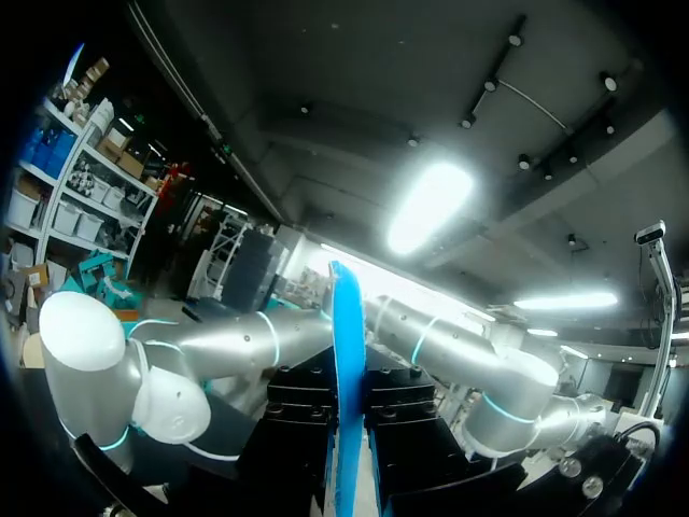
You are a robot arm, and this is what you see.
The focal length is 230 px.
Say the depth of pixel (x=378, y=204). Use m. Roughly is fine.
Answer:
It's about 4.02 metres away.
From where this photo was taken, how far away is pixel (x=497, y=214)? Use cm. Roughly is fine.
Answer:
About 254 centimetres.
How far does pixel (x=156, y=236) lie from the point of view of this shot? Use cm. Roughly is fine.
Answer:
Estimated at 194 centimetres.
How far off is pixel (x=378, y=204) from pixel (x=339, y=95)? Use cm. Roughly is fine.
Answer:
~220 centimetres
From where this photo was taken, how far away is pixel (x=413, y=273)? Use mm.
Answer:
Roughly 5621 millimetres.
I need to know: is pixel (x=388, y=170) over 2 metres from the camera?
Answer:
Yes
